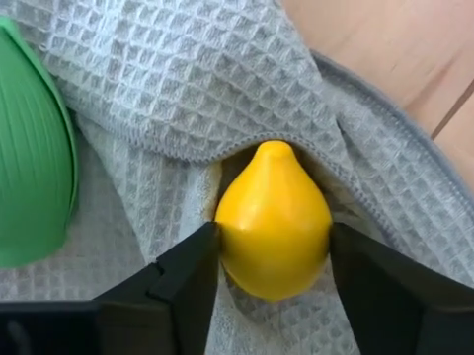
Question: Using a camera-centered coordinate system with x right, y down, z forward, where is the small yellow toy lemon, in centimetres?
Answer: (0.8, 1.1, 9.6)

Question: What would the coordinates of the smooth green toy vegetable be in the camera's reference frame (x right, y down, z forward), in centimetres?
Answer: (-7.7, -2.5, 10.3)

